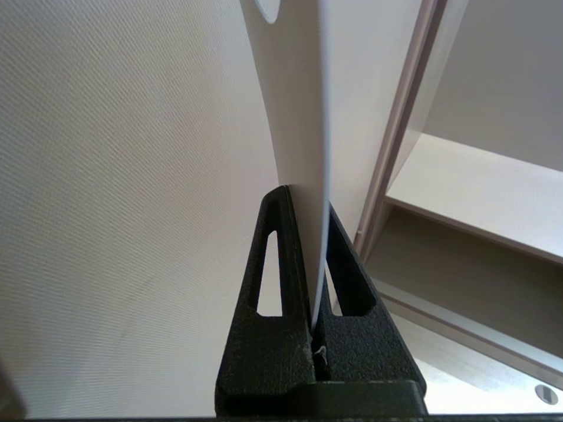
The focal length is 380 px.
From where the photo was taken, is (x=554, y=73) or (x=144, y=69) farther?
(x=554, y=73)

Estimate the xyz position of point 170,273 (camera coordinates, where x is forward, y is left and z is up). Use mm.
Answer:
(225, 67, -37)

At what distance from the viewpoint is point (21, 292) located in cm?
13.7

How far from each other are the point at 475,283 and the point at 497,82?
60.4 cm

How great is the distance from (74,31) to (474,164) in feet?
4.045

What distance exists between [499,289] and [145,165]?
4.315 feet

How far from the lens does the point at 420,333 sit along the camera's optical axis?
1.131m

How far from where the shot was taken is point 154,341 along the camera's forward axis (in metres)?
0.238

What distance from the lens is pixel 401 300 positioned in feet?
3.813

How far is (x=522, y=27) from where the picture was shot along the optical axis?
1037mm

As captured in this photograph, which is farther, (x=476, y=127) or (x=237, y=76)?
(x=476, y=127)

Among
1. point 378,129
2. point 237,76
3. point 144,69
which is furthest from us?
point 378,129

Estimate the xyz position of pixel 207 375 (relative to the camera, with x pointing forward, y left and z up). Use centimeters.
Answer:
(34.9, 7.0, -15.3)

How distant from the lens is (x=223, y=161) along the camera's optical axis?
0.785ft

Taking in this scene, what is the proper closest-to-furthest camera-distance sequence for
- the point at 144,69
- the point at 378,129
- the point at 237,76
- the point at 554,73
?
1. the point at 144,69
2. the point at 237,76
3. the point at 378,129
4. the point at 554,73

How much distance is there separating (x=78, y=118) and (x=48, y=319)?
0.084 m

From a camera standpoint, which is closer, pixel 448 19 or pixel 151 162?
pixel 151 162

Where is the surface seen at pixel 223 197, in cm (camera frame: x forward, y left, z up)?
(25.5, 4.0, 0.9)

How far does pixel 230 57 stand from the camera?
0.209 metres

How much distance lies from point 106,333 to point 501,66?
4.068ft

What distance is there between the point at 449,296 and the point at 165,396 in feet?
3.577

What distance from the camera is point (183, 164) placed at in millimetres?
200

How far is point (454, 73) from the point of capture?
3.800ft
